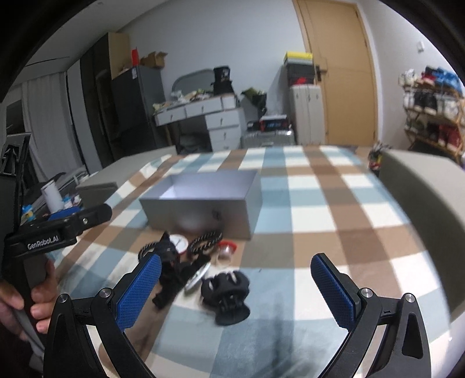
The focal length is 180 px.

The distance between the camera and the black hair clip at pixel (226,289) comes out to 0.5 feet.
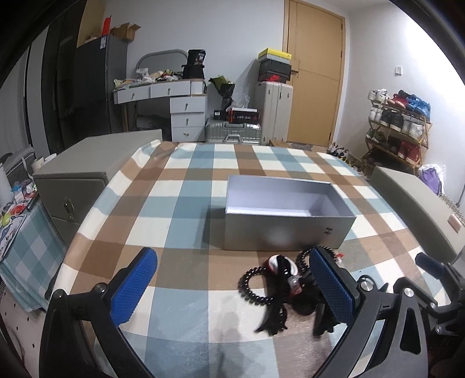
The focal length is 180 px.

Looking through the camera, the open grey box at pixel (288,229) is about 0.7 feet away.
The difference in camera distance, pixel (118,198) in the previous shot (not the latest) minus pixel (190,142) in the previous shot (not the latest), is -5.1 feet.
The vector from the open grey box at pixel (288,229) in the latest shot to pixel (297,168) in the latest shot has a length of 1.0 feet.
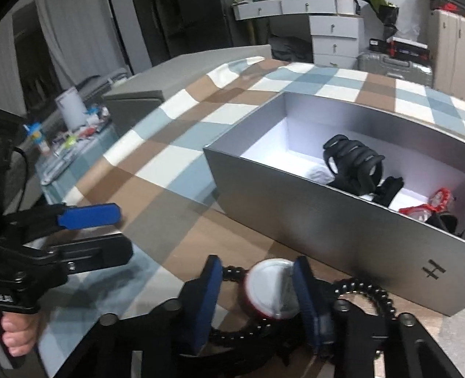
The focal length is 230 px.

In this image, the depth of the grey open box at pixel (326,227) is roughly 0.3 feet.
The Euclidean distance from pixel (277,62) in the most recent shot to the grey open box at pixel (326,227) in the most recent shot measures 1.6 feet.
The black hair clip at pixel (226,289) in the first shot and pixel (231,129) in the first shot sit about 5.8 feet from each other.
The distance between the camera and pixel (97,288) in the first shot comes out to 0.6 feet.
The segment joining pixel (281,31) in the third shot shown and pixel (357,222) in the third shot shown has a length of 7.4 feet.
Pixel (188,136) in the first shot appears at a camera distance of 6.7 feet.
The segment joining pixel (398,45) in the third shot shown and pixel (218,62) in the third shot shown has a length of 3.7 feet.
